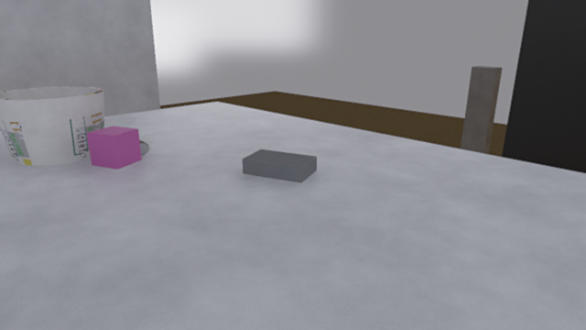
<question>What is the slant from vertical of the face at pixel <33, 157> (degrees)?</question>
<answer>About 10°</answer>
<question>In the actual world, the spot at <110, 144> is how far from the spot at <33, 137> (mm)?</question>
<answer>About 77 millimeters</answer>
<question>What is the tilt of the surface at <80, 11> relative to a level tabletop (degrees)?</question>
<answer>About 90°</answer>
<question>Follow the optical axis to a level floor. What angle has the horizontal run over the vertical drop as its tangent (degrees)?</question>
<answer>About 72°</answer>
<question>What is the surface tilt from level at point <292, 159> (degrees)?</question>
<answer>About 0°</answer>
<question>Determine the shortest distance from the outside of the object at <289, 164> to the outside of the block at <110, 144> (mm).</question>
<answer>About 121 millimeters</answer>
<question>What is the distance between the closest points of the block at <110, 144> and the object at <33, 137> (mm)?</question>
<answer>About 17 millimeters</answer>
